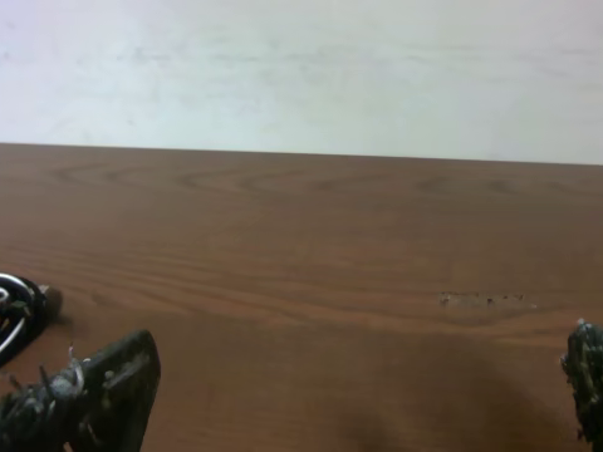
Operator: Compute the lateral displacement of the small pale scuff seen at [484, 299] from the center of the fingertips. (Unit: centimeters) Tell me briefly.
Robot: Approximately 10.9 centimetres to the right.
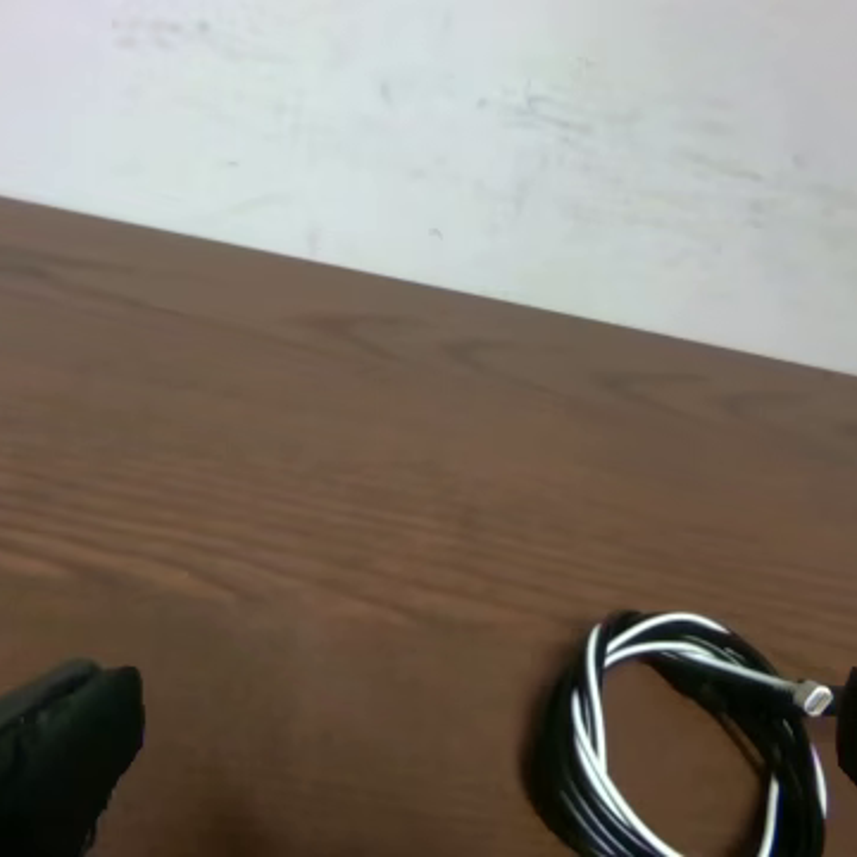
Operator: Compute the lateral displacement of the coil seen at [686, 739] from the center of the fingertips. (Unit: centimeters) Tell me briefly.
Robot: Approximately 7.3 centimetres to the right.
